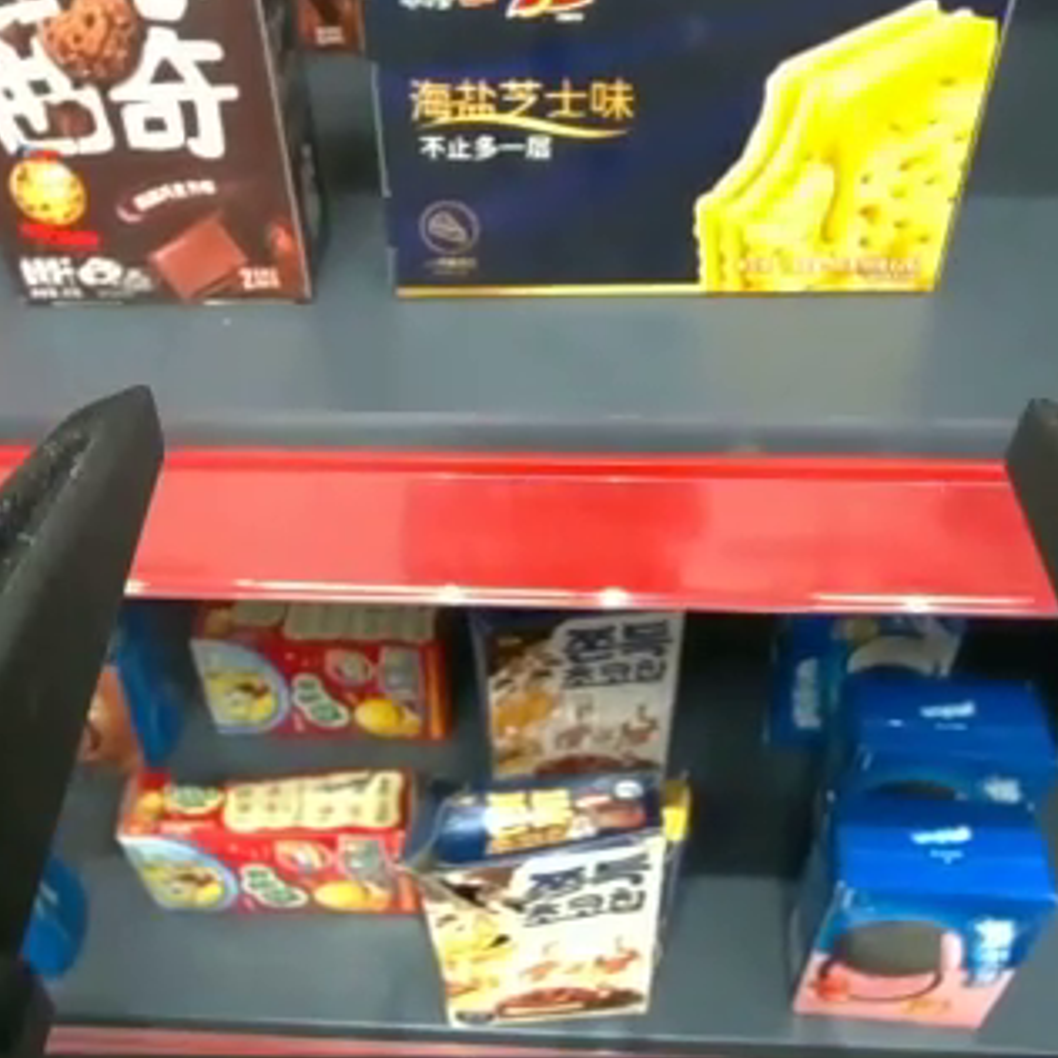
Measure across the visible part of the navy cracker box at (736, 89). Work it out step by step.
Real span ≈ 16.1 cm
Endpoints: (374, 93), (990, 87)
Span in the image = √((990 − 374)² + (93 − 87)²) = 616 px
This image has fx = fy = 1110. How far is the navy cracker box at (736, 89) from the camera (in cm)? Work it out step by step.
Distance = focal length × real span ÷ span in the image = 1110 × 16.1 ÷ 616 = 29.0 cm
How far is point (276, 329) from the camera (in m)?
0.317
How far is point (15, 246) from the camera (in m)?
0.315
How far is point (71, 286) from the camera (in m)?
0.321
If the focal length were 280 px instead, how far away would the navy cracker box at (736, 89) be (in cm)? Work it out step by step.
Distance = focal length × real span ÷ span in the image = 280 × 16.1 ÷ 616 = 7.3 cm
